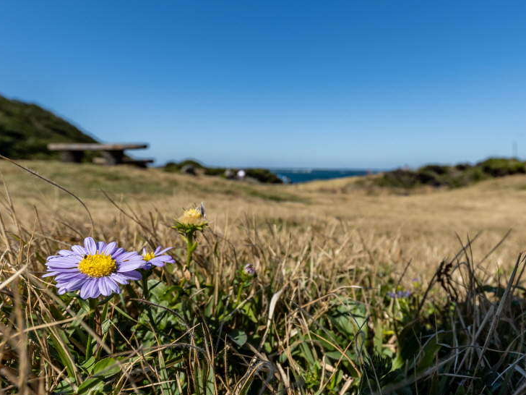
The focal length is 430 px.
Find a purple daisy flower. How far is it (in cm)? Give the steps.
Position in the image: (94, 268)
Edge pixels: (43, 274), (144, 265)
Size in pixels = √((144 − 43)² + (274 − 265)²) = 101 px
Physical size ≈ 4.0 cm
Depth = focal length × physical size / size in pixels = 430 × 4.0 / 101 = 17.0 cm
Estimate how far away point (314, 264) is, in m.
0.213
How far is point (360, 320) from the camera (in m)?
0.196
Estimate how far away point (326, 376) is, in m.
0.186
